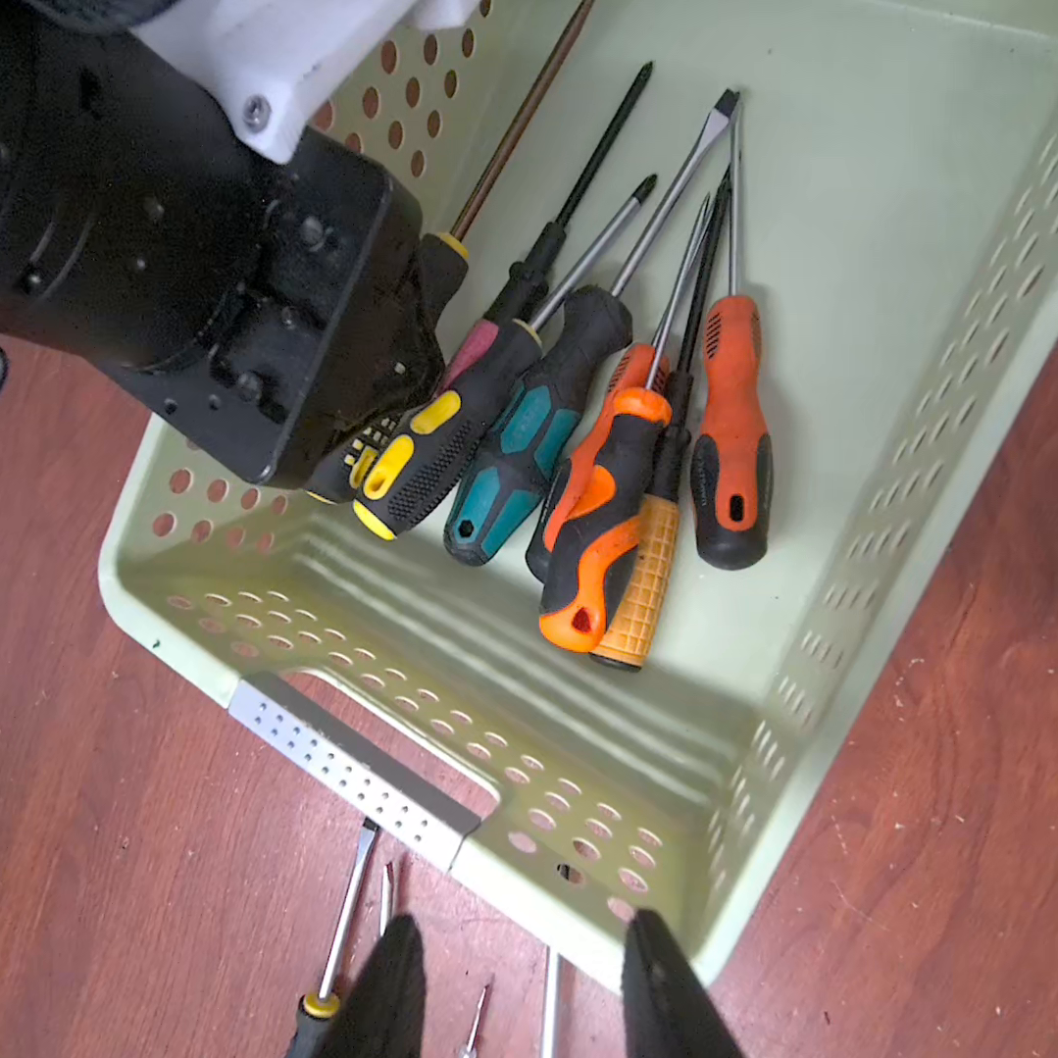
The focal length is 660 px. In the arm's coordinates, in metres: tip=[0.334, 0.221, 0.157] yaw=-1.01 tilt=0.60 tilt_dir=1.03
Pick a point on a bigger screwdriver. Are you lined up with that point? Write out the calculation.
Bigger screwdriver: at (512, 472)
Where the gripper would land if lowered straight down: (658, 763)
Offset right in the picture ≈ -0.046 m
Offset up in the picture ≈ 0.094 m
Picture right, in the arm's axes = (cos(yaw), sin(yaw)) = (cos(-1.01), sin(-1.01)) = (0.532, -0.847)
Picture up, in the arm's axes = (-sin(yaw), cos(yaw)) = (0.847, 0.532)
Move = offset right × picture right + offset up × picture up = -0.046 × (0.532, -0.847) + 0.094 × (0.847, 0.532) = (0.055, 0.089) m
Goal = tip + move = (0.334, 0.221) + (0.055, 0.089) = (0.389, 0.310) m
Distance to move = √(0.055² + 0.089²) = 0.105 m
Lined up (within 0.02 m)? 0.105 ≥ 0.02, so no
